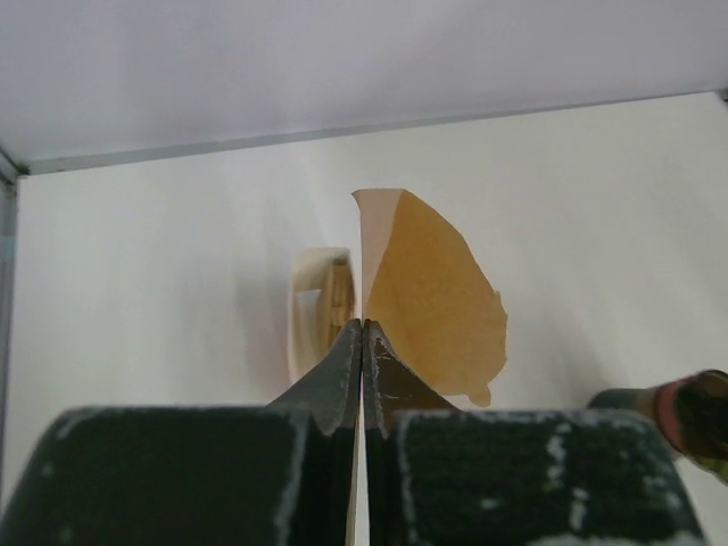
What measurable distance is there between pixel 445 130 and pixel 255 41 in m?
0.300

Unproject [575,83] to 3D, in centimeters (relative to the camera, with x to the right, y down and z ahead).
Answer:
(32.3, -30.1, 68.6)

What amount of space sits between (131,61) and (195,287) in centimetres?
25.3

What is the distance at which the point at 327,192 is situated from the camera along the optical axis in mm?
592

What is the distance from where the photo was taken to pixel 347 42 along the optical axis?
52.0 centimetres

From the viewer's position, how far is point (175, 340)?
1.600ft

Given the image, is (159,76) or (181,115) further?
(181,115)

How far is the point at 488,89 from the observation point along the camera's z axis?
0.649 metres

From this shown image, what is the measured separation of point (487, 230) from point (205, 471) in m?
0.596

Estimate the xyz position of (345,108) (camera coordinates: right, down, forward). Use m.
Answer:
(-0.031, -0.233, 0.614)

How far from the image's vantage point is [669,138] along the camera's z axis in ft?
2.351

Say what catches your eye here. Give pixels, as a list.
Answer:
- filter [432, 284]

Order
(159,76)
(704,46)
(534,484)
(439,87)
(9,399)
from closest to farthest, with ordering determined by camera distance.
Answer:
(534,484), (9,399), (159,76), (439,87), (704,46)

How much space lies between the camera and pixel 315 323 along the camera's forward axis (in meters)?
0.504

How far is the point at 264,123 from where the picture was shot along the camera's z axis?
0.604 m

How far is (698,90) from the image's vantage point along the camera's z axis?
30.81 inches

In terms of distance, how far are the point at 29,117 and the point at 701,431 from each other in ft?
2.460

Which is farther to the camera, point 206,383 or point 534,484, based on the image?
point 206,383
